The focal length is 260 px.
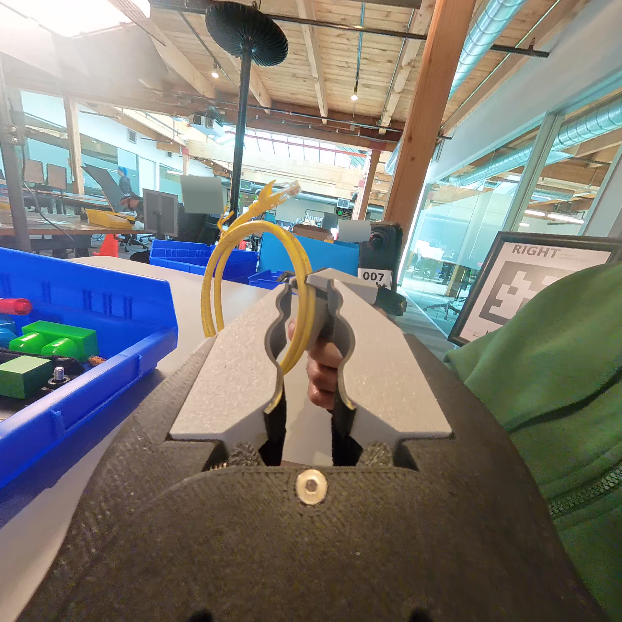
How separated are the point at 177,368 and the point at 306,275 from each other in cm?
23.7

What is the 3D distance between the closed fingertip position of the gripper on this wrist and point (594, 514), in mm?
235

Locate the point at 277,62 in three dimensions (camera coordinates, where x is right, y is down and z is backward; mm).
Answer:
(-185, -1374, -1440)

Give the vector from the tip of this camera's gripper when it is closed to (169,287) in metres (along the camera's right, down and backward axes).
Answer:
(-0.154, -0.008, -0.130)

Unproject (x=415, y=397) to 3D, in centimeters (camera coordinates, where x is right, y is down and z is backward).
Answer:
(2.9, 2.4, -7.2)

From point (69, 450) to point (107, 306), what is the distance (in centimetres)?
15.4

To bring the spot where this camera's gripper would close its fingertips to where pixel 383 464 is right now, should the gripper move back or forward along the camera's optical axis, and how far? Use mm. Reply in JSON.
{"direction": "back", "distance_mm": 95}

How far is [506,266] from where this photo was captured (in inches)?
25.16

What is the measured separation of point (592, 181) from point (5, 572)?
4.875 m

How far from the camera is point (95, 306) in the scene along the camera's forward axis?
292 millimetres

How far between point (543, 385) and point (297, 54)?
5.239m

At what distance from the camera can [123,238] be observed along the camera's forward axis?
467.6 centimetres

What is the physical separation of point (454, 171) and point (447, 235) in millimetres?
1169

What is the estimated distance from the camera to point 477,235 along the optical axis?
3.764 meters

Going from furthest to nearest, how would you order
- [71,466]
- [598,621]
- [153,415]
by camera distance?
1. [71,466]
2. [153,415]
3. [598,621]

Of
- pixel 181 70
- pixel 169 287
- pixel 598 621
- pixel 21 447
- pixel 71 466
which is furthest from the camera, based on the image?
pixel 181 70

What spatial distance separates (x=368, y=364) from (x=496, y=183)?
4.854 meters

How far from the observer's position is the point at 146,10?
0.440 m

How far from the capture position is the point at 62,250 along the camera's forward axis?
6.227 feet

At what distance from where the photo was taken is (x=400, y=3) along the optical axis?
1582mm

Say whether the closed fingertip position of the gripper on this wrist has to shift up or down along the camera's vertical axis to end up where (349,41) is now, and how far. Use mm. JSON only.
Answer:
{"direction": "up", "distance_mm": 3490}

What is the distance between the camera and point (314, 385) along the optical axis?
0.781 ft

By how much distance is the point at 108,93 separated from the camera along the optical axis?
492.0 cm

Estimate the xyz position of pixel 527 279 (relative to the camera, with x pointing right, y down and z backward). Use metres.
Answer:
(0.497, -0.072, -0.598)

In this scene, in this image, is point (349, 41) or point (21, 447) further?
point (349, 41)

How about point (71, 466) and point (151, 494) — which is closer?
point (151, 494)

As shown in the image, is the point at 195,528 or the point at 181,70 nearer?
the point at 195,528
